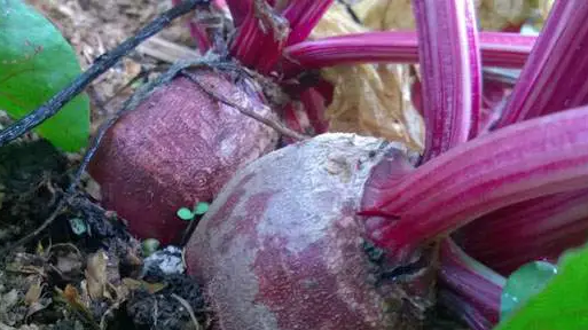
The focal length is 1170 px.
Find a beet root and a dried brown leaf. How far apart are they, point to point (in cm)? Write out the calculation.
Beet root: at (314, 285), depth ≈ 30.7 cm
Dried brown leaf: at (369, 92), depth ≈ 42.2 cm
Difference across the image ≈ 6.9 cm
Depth difference = 42.2 - 30.7 = 11.5 cm
Total distance = sqrt(difference across the image^2 + depth difference^2) = sqrt(6.9^2 + 11.5^2) = 13.4 cm
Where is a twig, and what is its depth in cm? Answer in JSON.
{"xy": [8, 248], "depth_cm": 32.9}
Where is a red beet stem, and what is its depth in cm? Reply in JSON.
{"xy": [399, 49], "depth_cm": 37.5}
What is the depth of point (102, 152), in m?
0.37
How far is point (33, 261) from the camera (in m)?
0.34
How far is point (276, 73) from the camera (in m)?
0.39
